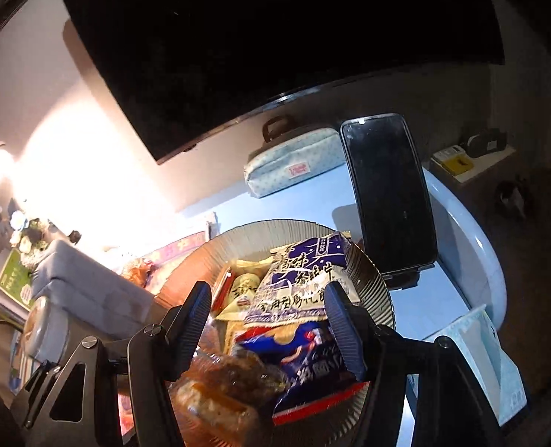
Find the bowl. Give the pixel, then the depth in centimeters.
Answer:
(267, 227), 28.5 centimeters

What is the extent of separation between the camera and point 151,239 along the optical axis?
49.3 cm

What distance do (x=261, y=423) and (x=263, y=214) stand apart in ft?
1.079

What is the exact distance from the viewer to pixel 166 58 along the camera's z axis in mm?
232

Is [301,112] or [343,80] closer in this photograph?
[343,80]

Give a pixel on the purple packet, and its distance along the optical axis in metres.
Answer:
(300, 279), 0.196 metres

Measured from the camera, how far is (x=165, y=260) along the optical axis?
0.395 metres

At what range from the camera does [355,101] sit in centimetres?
41.9

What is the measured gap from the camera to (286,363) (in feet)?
0.498

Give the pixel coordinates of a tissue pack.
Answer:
[490,350]

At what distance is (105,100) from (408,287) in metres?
0.588

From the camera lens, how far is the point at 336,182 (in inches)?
15.57

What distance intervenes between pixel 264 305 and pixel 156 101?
31.4 cm

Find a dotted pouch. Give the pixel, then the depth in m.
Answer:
(293, 160), 0.397 m

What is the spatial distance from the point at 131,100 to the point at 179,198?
11.08 inches

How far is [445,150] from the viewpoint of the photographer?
1.786 feet

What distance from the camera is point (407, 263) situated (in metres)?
0.191

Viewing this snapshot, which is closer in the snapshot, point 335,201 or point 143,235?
point 335,201

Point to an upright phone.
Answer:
[390, 194]

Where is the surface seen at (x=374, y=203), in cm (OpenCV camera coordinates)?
(9.4, -1.9, 20.4)

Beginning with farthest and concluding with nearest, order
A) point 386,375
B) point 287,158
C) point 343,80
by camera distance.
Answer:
point 287,158 > point 343,80 > point 386,375

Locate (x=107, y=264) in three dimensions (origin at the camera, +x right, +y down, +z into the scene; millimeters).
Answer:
(-399, 98, 431)

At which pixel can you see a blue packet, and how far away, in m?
[304, 357], 0.144 m
